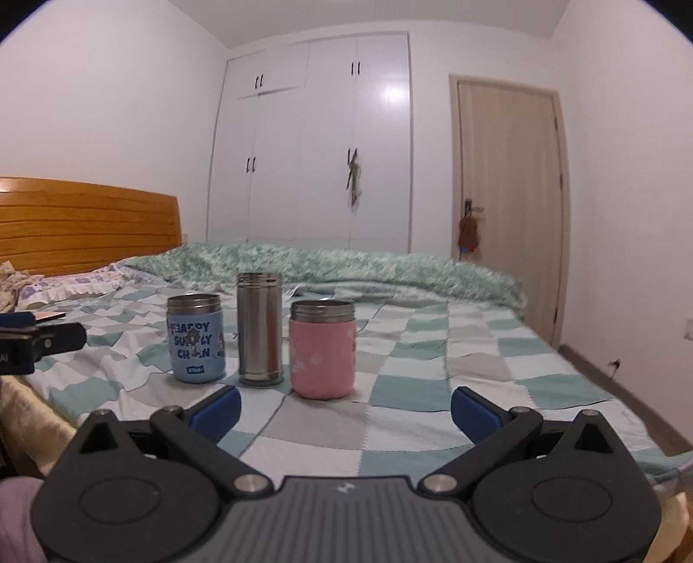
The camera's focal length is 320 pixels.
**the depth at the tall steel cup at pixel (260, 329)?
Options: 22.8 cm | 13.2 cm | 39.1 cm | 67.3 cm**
39.1 cm

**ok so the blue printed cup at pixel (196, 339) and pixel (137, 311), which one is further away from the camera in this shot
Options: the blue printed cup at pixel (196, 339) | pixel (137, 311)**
pixel (137, 311)

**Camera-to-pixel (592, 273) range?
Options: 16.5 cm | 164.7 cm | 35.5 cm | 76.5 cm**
164.7 cm

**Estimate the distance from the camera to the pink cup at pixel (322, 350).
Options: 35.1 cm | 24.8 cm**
35.1 cm

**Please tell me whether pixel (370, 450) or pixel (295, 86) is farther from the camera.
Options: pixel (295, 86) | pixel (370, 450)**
pixel (295, 86)

